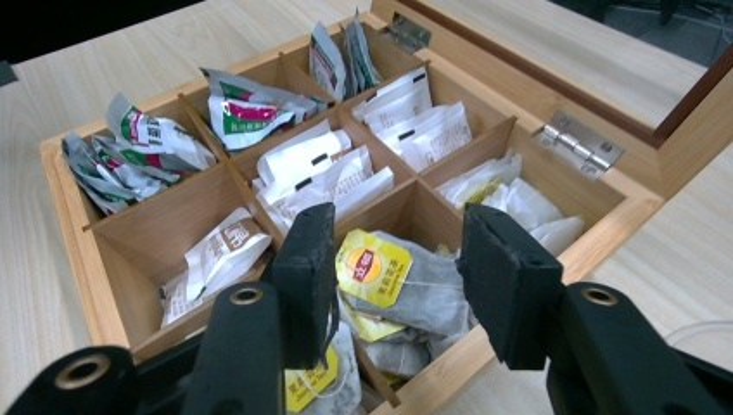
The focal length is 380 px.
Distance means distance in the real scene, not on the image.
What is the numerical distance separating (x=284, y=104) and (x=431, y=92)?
95 millimetres

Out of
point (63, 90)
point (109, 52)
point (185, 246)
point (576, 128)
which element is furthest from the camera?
point (109, 52)

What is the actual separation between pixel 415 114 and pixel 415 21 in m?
0.066

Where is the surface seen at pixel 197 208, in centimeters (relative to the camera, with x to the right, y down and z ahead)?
(-9.0, 0.1, 20.1)

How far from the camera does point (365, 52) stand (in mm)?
234

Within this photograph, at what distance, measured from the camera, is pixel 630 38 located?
38.1 cm

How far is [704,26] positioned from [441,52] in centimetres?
193.6

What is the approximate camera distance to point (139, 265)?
20.1 cm

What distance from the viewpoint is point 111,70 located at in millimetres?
381

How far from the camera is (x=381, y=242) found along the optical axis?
0.559ft

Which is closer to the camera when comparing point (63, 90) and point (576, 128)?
point (576, 128)

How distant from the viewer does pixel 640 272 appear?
229mm

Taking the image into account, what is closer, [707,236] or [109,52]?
[707,236]

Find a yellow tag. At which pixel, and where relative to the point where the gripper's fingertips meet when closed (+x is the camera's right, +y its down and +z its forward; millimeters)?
[372,268], offset (-6, 21, 54)

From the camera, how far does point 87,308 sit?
0.488ft

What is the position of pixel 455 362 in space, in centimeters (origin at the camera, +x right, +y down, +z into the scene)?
(3.1, 5.4, 13.1)

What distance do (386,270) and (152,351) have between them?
0.313 ft

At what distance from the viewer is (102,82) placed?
36.8 centimetres
